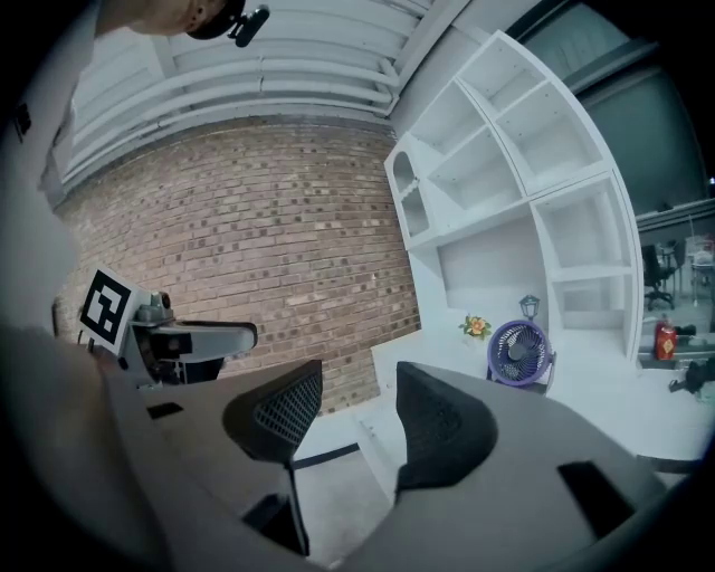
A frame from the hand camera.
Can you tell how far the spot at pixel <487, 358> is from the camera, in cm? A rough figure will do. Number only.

35

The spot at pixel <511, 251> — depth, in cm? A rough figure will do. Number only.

68

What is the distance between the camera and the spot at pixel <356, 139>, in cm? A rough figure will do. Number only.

116

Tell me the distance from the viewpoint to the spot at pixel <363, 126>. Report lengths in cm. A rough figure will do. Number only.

120

